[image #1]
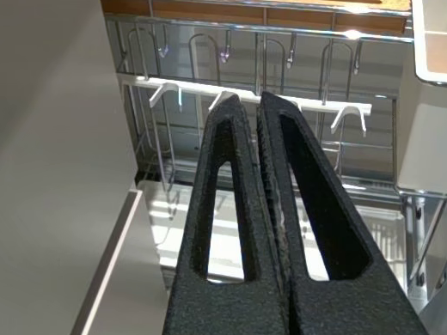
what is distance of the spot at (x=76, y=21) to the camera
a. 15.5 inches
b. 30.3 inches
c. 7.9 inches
a
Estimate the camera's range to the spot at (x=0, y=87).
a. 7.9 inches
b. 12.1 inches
b
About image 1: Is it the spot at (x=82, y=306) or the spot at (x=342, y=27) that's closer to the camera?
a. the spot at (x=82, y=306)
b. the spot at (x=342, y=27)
a
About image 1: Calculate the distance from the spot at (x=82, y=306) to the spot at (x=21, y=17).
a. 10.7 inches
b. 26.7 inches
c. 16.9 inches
a
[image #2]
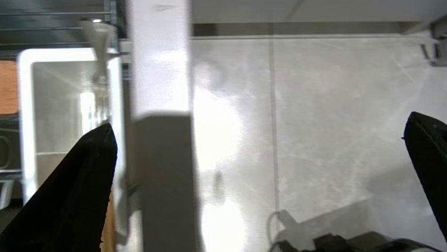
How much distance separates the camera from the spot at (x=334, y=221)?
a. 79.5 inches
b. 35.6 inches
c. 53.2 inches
b
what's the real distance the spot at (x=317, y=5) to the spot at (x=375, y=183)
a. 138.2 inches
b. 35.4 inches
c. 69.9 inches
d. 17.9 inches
d
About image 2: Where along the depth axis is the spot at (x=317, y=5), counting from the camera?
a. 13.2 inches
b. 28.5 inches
b
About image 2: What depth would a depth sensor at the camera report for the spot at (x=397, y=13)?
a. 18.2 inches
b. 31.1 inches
b
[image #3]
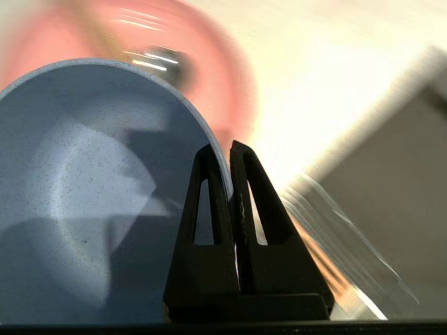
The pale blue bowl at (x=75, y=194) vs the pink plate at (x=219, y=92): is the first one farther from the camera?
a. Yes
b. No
b
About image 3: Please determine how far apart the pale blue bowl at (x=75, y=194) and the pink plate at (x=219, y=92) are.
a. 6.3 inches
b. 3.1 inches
a
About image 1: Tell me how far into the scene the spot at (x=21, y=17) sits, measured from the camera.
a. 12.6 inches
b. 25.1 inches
a
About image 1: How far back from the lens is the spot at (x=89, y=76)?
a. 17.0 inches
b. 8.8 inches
a
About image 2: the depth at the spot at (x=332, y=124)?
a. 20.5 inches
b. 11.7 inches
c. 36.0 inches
c
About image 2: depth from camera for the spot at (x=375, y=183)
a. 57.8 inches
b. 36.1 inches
b
